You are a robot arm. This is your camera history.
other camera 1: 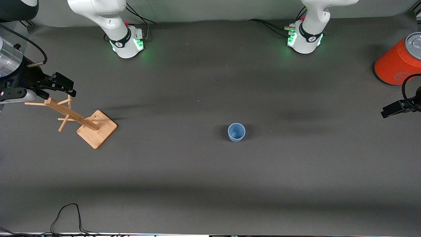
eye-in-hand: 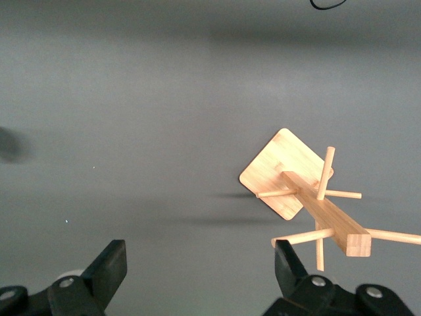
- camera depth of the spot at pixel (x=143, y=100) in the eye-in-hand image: 0.594 metres.
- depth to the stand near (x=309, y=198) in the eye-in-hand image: 0.389 metres.
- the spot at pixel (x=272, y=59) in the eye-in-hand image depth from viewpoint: 0.569 metres.
